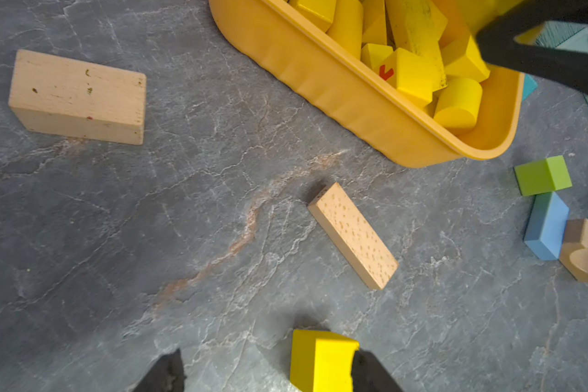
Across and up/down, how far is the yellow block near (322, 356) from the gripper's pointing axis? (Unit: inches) right: 1.4 inches and down: 2.6 inches
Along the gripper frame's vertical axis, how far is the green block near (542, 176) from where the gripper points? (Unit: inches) down: 1.2 inches
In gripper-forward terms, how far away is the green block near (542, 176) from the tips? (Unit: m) 0.211 meters
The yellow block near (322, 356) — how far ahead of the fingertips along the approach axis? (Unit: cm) 5.6 centimeters
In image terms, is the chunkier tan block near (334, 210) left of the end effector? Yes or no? no
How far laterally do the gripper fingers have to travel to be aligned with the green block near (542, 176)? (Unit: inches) right: 10.7 inches
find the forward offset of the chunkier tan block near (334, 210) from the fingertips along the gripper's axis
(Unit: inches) 5.0 inches
